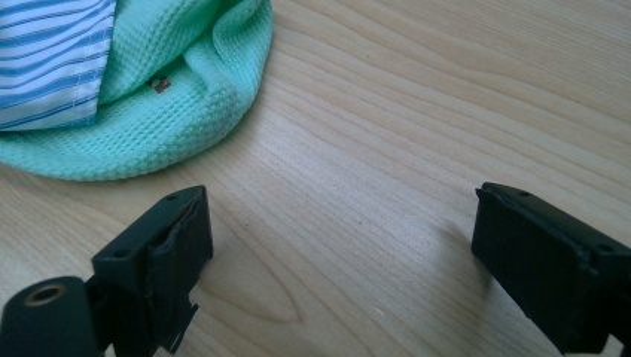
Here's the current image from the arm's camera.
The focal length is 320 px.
**How far away from the viewer does the spot at column 152, row 27 sit?**
11.9 centimetres

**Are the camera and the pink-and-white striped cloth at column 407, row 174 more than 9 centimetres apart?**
I can't spot any pink-and-white striped cloth.

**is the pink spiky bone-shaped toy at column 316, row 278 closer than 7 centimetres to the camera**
I can't see the pink spiky bone-shaped toy here.

**So how far away from us is the green cloth at column 185, row 95 in this picture?**
12.4 centimetres

